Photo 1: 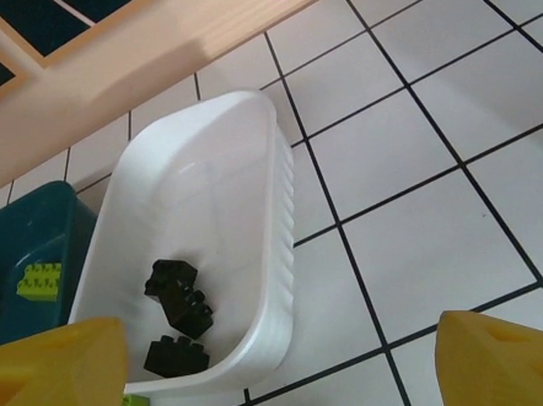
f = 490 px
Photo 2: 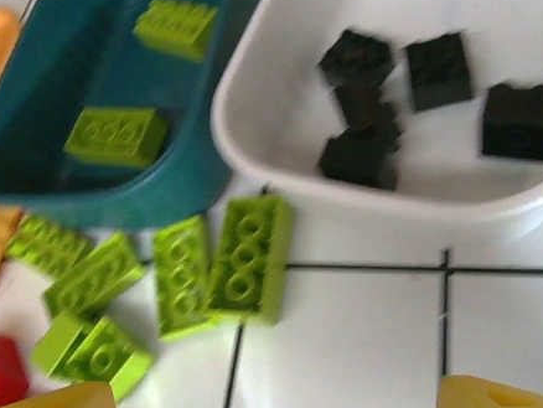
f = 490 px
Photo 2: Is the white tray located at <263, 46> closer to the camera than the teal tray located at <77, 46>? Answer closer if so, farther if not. closer
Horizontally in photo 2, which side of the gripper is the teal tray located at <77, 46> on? left
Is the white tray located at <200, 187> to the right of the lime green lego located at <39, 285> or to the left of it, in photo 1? right
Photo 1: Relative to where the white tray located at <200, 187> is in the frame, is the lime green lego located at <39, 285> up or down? down
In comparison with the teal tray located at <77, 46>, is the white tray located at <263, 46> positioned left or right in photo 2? right
